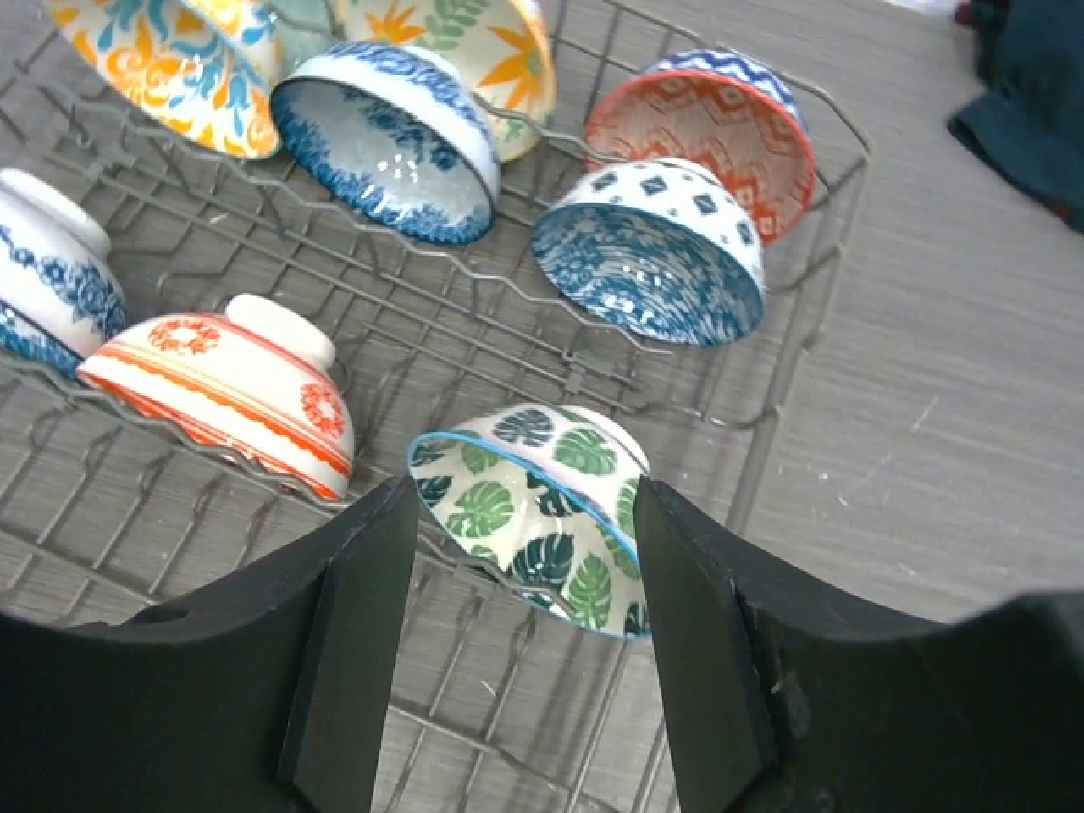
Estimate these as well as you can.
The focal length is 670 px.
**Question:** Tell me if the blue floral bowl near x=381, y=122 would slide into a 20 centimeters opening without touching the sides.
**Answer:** Yes.

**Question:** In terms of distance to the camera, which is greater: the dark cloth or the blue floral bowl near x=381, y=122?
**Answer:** The dark cloth.

